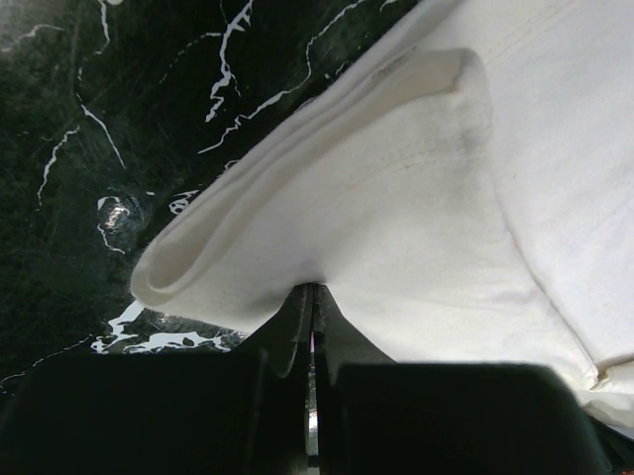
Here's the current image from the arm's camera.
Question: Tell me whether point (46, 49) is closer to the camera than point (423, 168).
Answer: yes

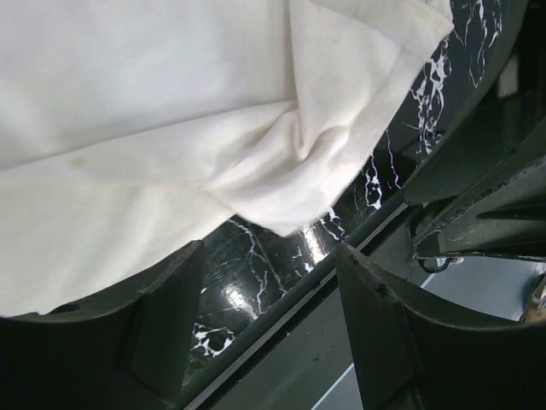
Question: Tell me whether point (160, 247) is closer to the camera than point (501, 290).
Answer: yes

